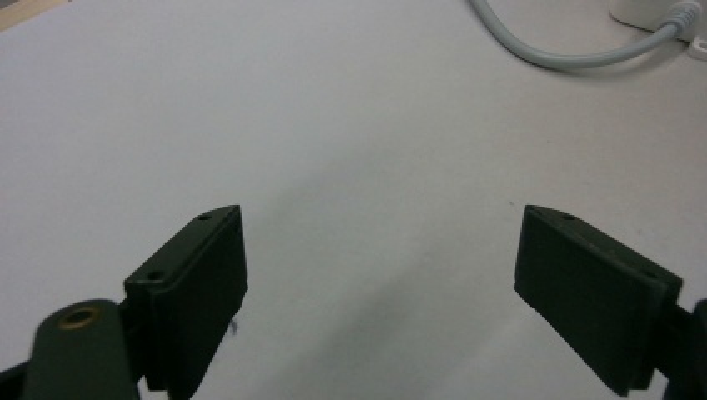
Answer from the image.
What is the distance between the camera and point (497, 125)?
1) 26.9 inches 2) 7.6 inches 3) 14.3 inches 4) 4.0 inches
2
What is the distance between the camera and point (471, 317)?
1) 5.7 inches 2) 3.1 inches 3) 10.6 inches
1
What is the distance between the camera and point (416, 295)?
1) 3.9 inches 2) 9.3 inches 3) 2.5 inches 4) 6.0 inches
4
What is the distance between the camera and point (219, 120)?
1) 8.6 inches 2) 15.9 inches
1
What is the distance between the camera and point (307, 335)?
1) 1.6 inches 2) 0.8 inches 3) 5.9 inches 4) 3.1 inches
3
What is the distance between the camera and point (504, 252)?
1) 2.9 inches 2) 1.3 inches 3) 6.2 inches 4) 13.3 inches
3
